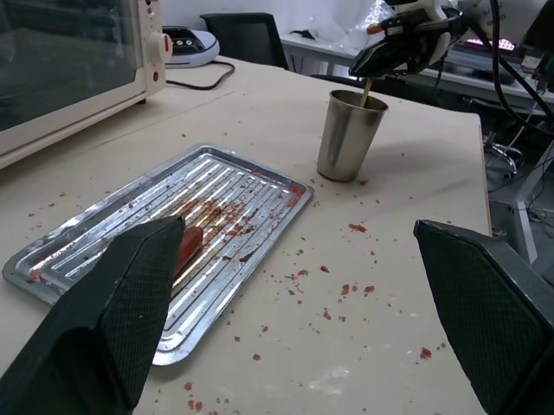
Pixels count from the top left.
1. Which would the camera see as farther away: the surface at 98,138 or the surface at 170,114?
The surface at 170,114
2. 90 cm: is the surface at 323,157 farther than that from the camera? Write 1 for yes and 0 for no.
0
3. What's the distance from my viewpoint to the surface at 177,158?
35.5 cm
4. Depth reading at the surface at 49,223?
26.6 cm
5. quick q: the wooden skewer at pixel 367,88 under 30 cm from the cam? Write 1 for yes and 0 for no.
0
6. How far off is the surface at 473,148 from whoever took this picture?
53.3 cm
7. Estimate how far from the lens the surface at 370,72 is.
35.3 cm
